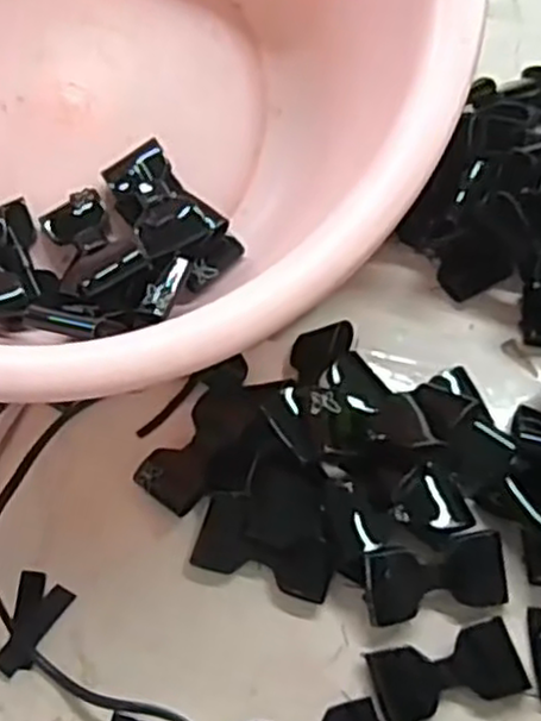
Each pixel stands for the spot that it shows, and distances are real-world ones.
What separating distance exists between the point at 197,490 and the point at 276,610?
6.8cm

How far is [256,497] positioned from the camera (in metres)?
0.392

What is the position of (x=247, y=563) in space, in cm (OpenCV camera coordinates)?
(-1.2, 9.8, 39.0)

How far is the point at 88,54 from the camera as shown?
462mm

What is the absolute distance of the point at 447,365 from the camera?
44.5 cm

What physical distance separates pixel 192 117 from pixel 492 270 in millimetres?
183

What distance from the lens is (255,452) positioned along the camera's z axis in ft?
1.293

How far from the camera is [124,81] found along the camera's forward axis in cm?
46.0

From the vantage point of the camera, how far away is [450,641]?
373 millimetres

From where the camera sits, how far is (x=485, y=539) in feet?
1.281

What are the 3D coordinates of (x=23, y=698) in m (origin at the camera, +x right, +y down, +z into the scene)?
(-0.113, 0.155, 0.352)

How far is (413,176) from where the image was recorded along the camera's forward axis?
1.097ft

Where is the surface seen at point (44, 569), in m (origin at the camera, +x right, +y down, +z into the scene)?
(-0.111, 0.103, 0.385)

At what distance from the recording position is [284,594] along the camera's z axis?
1.265 ft

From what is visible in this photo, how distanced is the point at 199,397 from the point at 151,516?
6.6 cm

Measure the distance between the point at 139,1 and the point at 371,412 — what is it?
26.0 centimetres
